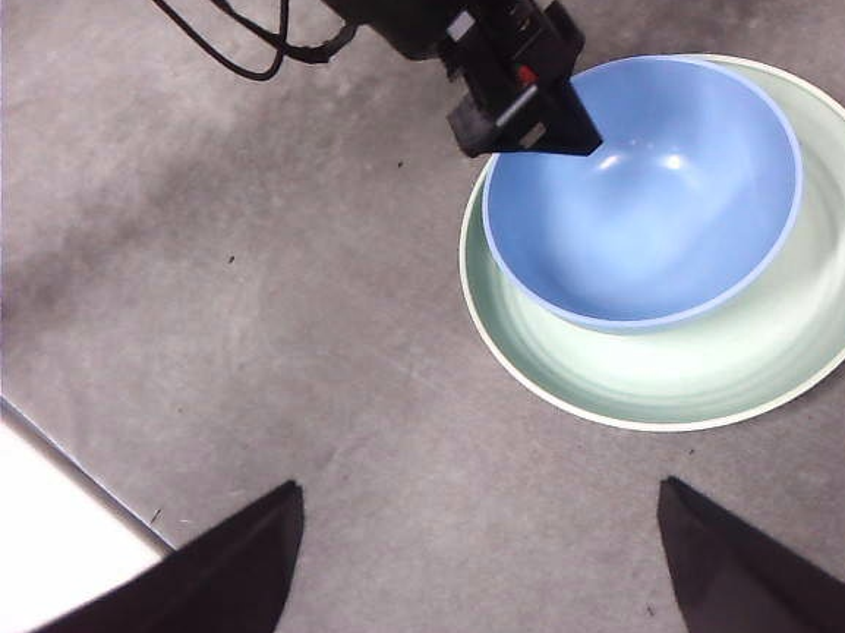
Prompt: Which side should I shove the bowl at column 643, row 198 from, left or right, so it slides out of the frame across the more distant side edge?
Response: Right

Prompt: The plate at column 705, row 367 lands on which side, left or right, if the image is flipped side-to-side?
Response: Left

